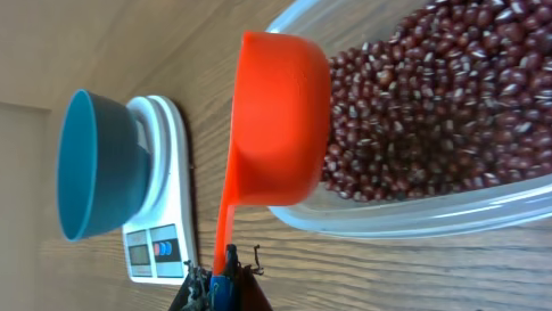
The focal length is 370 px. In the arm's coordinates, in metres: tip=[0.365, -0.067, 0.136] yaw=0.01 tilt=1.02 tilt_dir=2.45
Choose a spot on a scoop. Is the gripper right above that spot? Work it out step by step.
Scoop: pixel (281, 99)
Where the gripper would land: (458, 250)
Error right in the picture ≈ 0.004 m
Error up in the picture ≈ 0.052 m
Picture right, in the arm's axes = (cos(yaw), sin(yaw)) = (cos(0.01), sin(0.01)) = (1.000, 0.010)
Picture up, in the arm's axes = (-sin(yaw), cos(yaw)) = (-0.010, 1.000)
Move = error right * picture right + error up * picture up = 0.004 * (1.000, 0.010) + 0.052 * (-0.010, 1.000) = (0.003, 0.052) m
New position = tip + move = (0.365, -0.067) + (0.003, 0.052) = (0.368, -0.015) m
Distance to move = sqrt(0.003^2 + 0.052^2) = 0.052 m
Lined up (within 0.02 m)? 0.052 >= 0.02, so no
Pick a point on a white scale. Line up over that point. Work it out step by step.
White scale: pixel (159, 245)
Where the gripper would land: (458, 250)
Error right in the picture ≈ -0.299 m
Error up in the picture ≈ -0.019 m
Picture right, in the arm's axes = (cos(yaw), sin(yaw)) = (cos(0.01), sin(0.01)) = (1.000, 0.010)
Picture up, in the arm's axes = (-sin(yaw), cos(yaw)) = (-0.010, 1.000)
Move = error right * picture right + error up * picture up = -0.299 * (1.000, 0.010) + (-0.019) * (-0.010, 1.000) = (-0.299, -0.022) m
New position = tip + move = (0.365, -0.067) + (-0.299, -0.022) = (0.066, -0.089) m
Distance to move = sqrt((-0.299)^2 + (-0.022)^2) = 0.300 m
Lined up before the move (within 0.02 m)? 0.300 >= 0.02, so no
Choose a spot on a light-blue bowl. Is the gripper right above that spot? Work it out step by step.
Light-blue bowl: pixel (104, 162)
Where the gripper would land: (458, 250)
Error right in the picture ≈ -0.264 m
Error up in the picture ≈ 0.064 m
Picture right, in the arm's axes = (cos(yaw), sin(yaw)) = (cos(0.01), sin(0.01)) = (1.000, 0.010)
Picture up, in the arm's axes = (-sin(yaw), cos(yaw)) = (-0.010, 1.000)
Move = error right * picture right + error up * picture up = -0.264 * (1.000, 0.010) + 0.064 * (-0.010, 1.000) = (-0.265, 0.061) m
New position = tip + move = (0.365, -0.067) + (-0.265, 0.061) = (0.100, -0.006) m
Distance to move = sqrt((-0.265)^2 + 0.061^2) = 0.272 m
Lined up (within 0.02 m)? 0.272 >= 0.02, so no
